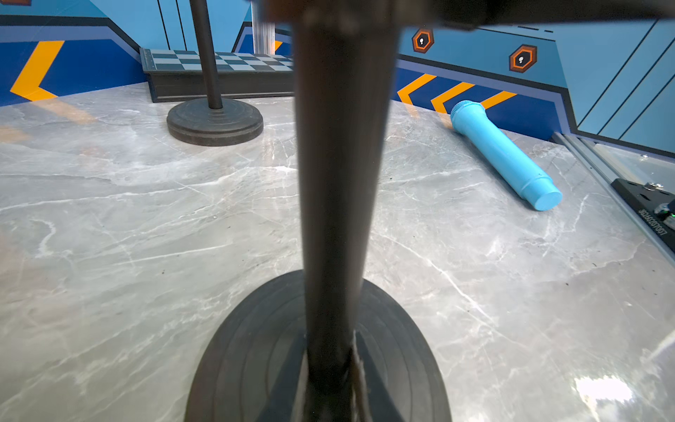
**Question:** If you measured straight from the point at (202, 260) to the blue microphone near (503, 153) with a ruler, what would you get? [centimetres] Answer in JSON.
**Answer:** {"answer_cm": 35.1}

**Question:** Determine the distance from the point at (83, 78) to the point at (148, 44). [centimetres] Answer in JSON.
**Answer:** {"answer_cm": 12.5}

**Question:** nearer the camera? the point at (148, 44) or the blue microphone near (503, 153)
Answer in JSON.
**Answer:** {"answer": "blue microphone near (503, 153)"}

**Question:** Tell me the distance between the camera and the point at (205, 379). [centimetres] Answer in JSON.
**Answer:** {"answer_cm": 10.2}

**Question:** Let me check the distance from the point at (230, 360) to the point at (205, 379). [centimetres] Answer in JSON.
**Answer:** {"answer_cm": 1.1}

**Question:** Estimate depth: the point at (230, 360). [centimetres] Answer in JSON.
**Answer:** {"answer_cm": 10.5}

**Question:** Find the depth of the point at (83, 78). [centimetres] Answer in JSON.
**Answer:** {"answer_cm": 36.0}

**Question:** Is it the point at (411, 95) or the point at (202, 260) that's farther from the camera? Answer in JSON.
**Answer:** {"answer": "point at (411, 95)"}

